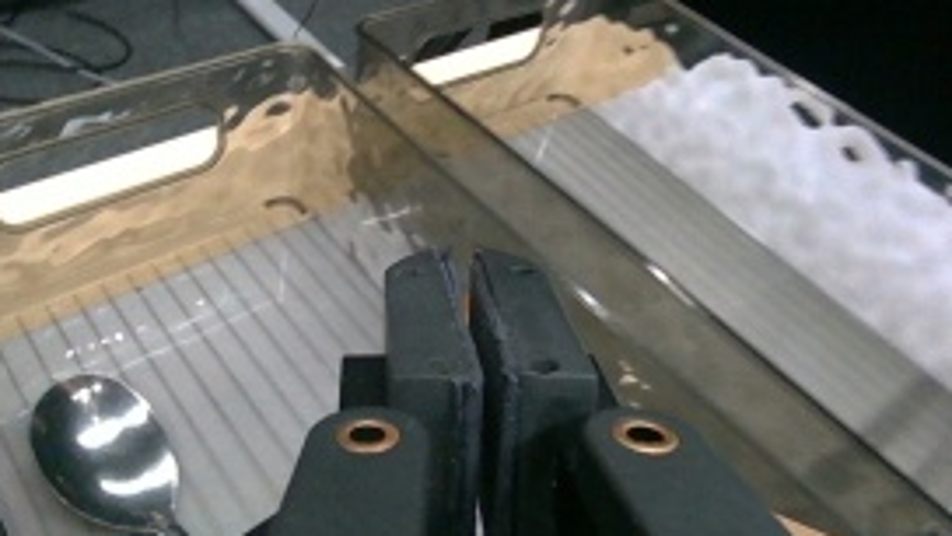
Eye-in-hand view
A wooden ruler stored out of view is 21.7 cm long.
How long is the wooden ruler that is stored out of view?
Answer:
The wooden ruler is 21.7 cm long.
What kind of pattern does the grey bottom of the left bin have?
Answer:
Parallel dark lines
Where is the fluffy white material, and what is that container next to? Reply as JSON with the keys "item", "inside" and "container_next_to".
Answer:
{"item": "fluffy white material", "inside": "right bin", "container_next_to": "left bin"}
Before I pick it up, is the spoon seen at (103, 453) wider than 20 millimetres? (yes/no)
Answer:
yes
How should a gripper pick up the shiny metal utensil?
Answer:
Pinch it by its handle
